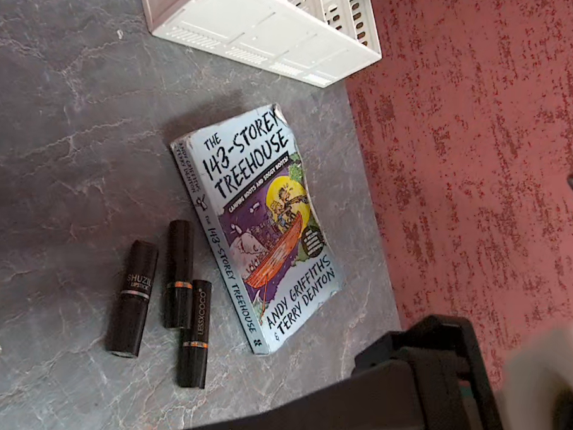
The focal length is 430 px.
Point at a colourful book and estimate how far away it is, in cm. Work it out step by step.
Pixel: (237, 159)
Edge pixels: (225, 121), (301, 325)
Apparent size = sqrt((301 - 225)^2 + (325 - 121)^2) = 218 px
Real size ≈ 19.4 cm
Distance from the camera = focal length * real size / apparent size = 430 * 19.4 / 218 = 38.3 cm
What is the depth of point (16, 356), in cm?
24.0
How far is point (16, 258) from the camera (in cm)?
24.8
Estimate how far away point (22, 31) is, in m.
0.274
